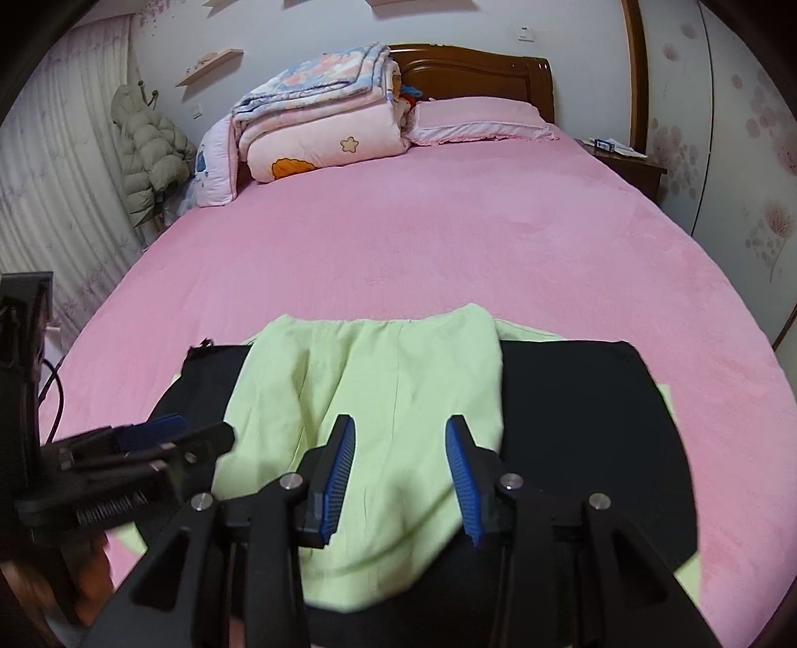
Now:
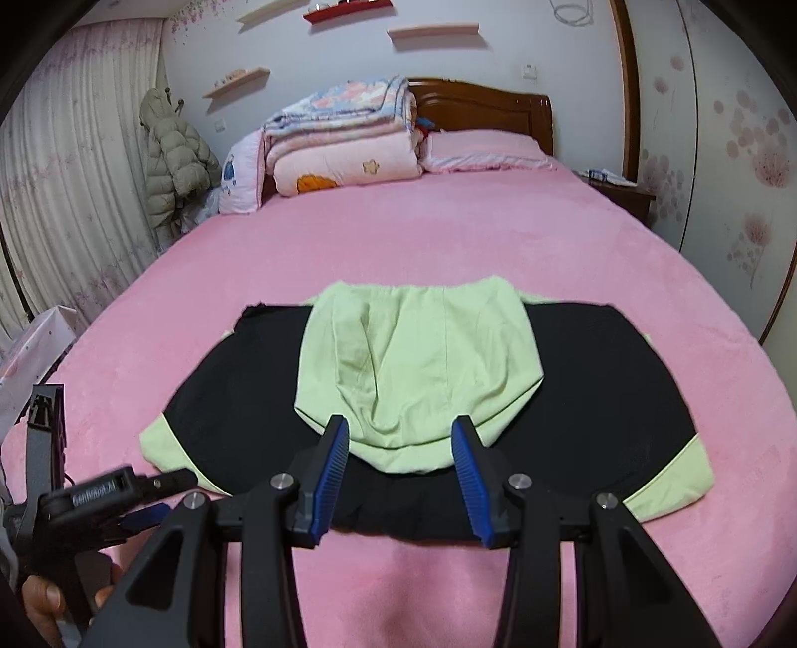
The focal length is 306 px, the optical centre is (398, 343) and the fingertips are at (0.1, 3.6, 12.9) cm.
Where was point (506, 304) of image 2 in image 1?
[478, 343]
